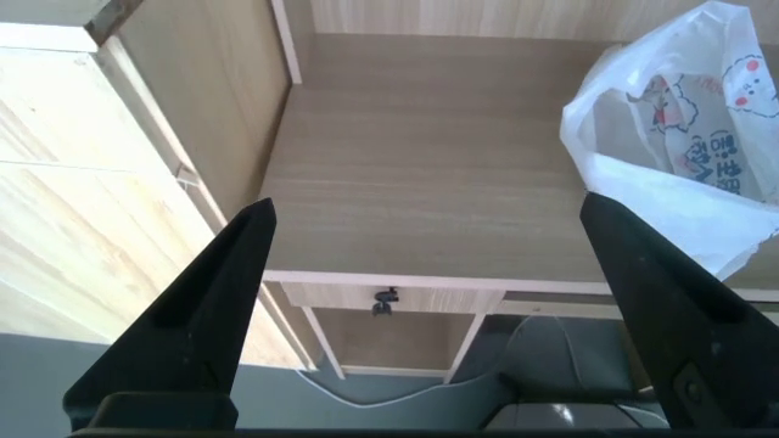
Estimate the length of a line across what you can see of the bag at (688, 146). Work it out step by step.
Physical size ≈ 27.4 cm
Edge pixels: (638, 40), (744, 263)
Size in the image = √((744 - 638)² + (263 - 40)²) = 247 px
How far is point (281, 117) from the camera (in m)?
0.61
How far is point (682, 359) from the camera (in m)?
0.09
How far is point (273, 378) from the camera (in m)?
1.07
